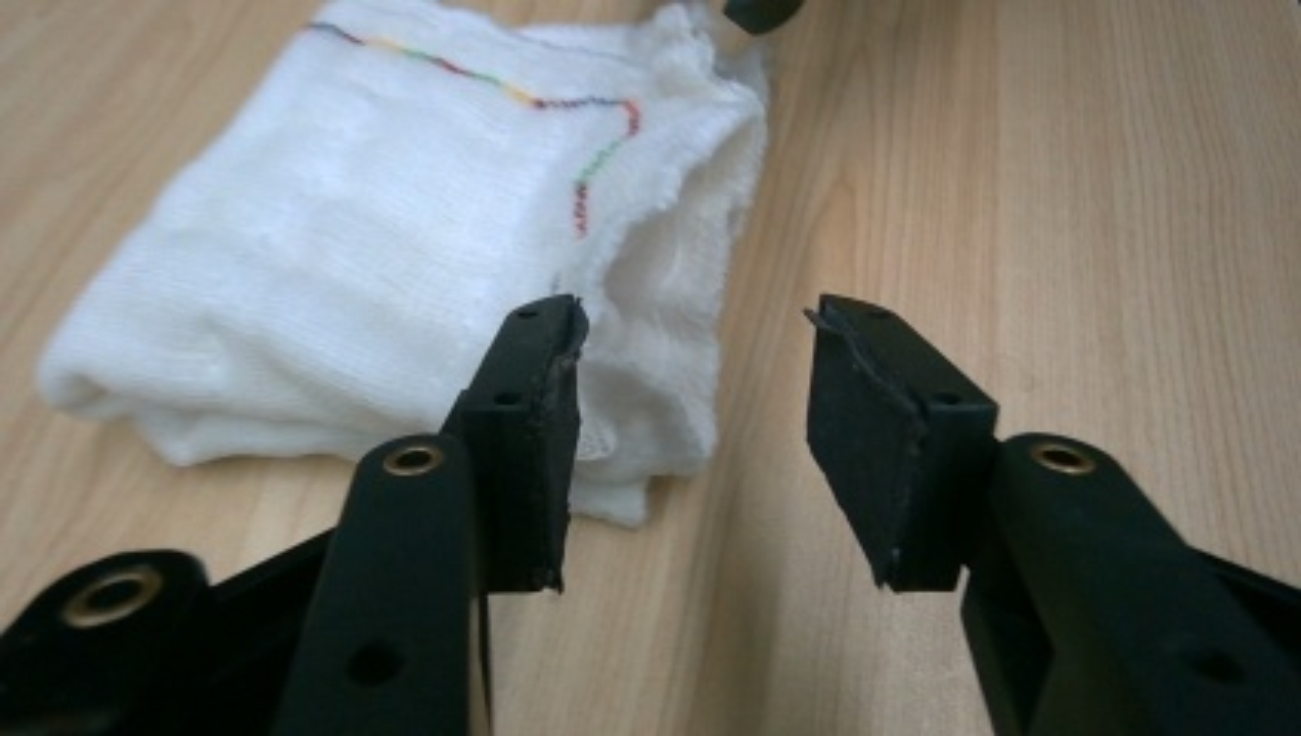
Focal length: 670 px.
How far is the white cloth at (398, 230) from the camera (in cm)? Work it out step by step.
True size ~ 12.7 cm
Opposite edges: (159, 199), (721, 274)
Apparent size = sqrt((721 - 159)**2 + (274 - 199)**2) = 567 px
Depth = focal length * true size / apparent size = 670 * 12.7 / 567 = 15.0 cm
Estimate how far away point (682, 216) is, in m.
0.134
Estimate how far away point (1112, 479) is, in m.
0.069
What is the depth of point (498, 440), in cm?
7.7
